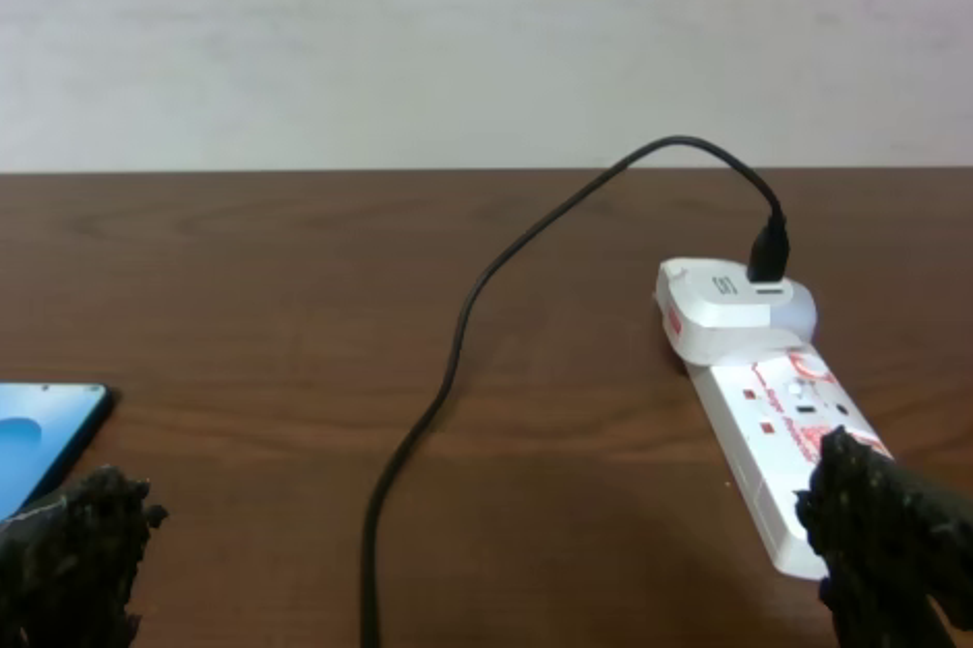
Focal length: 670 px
how far is the white adapter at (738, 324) away from the gripper tips
[inches] Roughly is fine.
10
How far is it, along the gripper's heading, from the fingertips to the black plug? [inches] Roughly is fine.
9
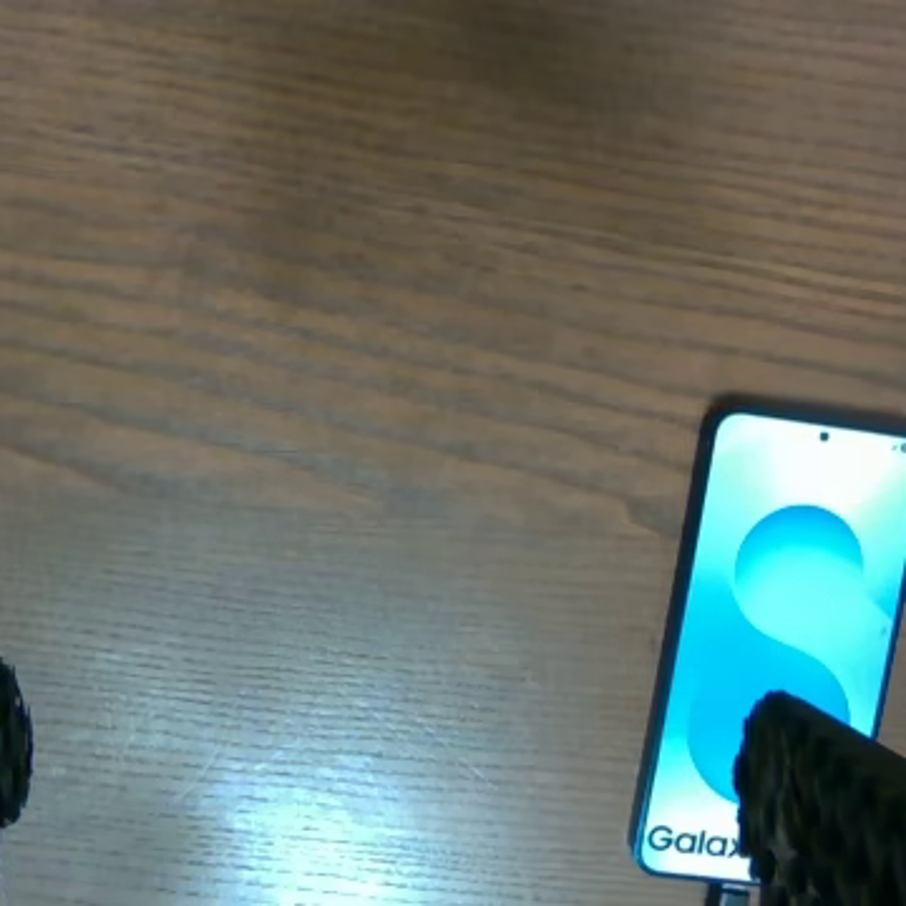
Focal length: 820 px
how far is the phone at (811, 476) away from the gripper tips
[inches] Roughly is fine.
9
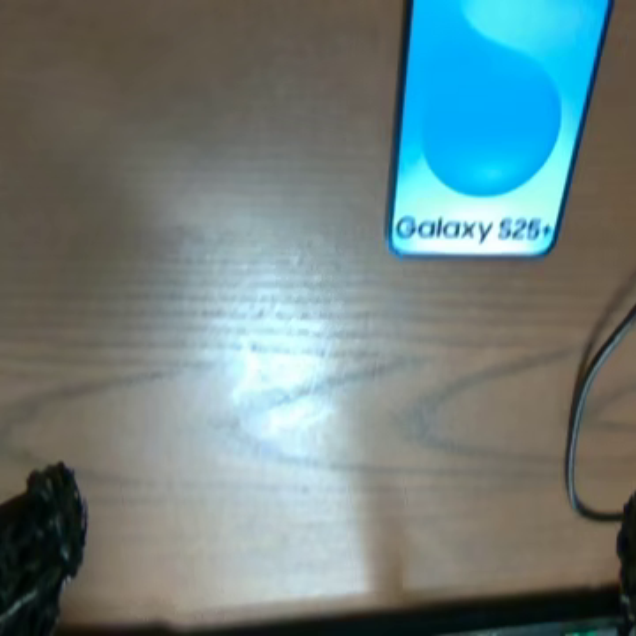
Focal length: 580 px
how far is the phone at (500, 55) away from the gripper tips
[inches] Roughly is fine.
7
